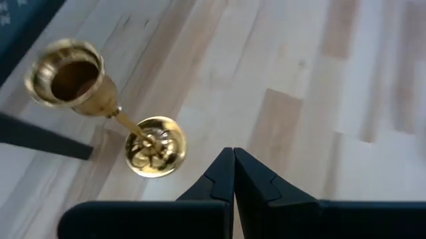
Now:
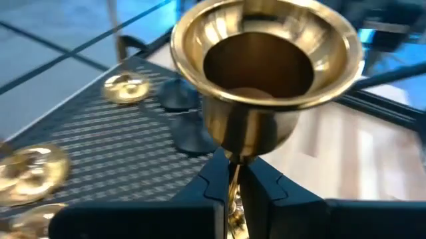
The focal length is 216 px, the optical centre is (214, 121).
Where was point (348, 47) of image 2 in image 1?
moved
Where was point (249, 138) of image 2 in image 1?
moved
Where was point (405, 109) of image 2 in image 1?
out of view
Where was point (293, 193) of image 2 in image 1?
on the gripper
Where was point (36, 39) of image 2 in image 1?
out of view
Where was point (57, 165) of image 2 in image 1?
out of view
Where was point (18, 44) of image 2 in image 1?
out of view
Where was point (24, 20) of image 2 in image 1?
out of view
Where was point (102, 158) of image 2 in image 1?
out of view
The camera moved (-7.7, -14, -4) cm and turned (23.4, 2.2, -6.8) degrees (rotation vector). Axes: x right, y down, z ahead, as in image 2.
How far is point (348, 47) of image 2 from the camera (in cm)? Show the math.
Match in image 1: it moved, so can't triangulate
Estimated depth ≈ 6.4 cm
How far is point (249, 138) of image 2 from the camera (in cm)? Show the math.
Match in image 1: it moved, so can't triangulate
Estimated depth ≈ 6.9 cm
